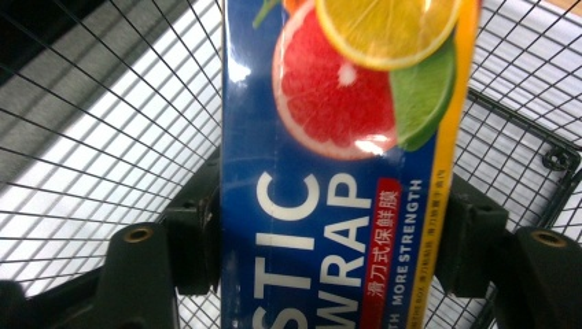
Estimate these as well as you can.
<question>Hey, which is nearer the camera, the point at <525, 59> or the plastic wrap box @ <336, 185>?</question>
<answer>The plastic wrap box @ <336, 185>.</answer>
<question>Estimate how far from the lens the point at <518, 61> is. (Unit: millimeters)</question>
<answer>Approximately 213 mm.</answer>
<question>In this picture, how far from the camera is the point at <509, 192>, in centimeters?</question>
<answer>Approximately 19.5 cm.</answer>
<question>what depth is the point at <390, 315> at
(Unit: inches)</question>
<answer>Approximately 2.4 in.</answer>
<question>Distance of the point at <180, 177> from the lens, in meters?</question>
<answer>Approximately 0.217 m.</answer>
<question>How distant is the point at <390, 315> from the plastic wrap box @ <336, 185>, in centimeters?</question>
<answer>Approximately 3.0 cm.</answer>
